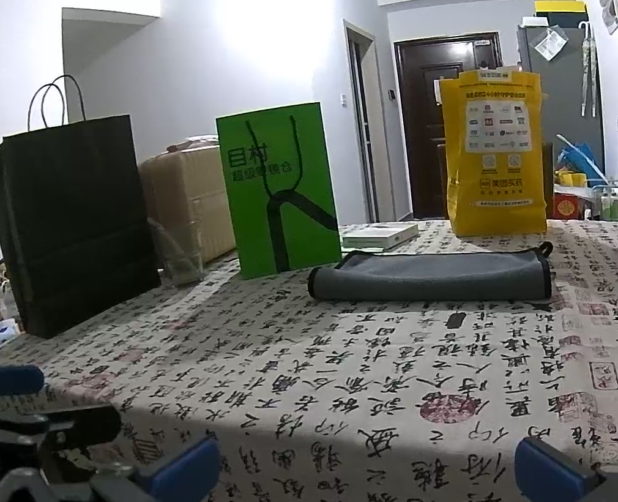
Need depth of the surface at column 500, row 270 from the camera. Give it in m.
0.491
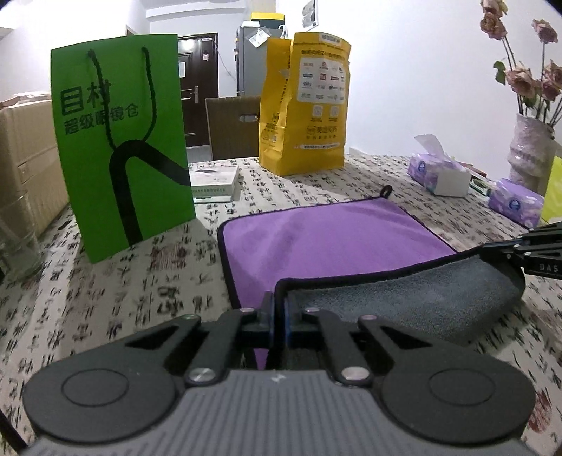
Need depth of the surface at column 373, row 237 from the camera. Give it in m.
0.321
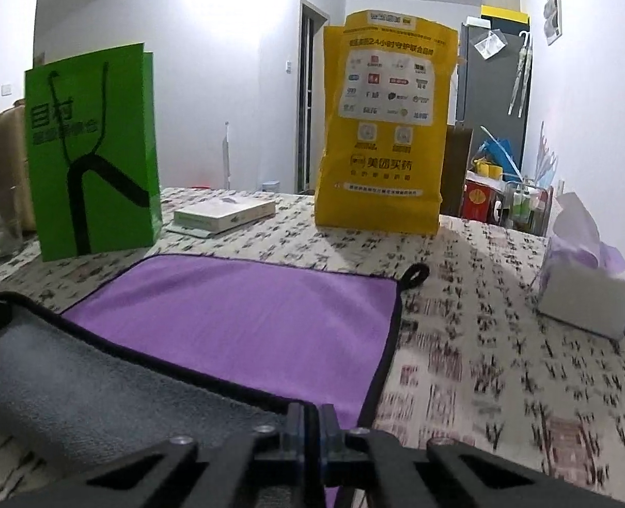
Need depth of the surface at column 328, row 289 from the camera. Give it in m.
0.350
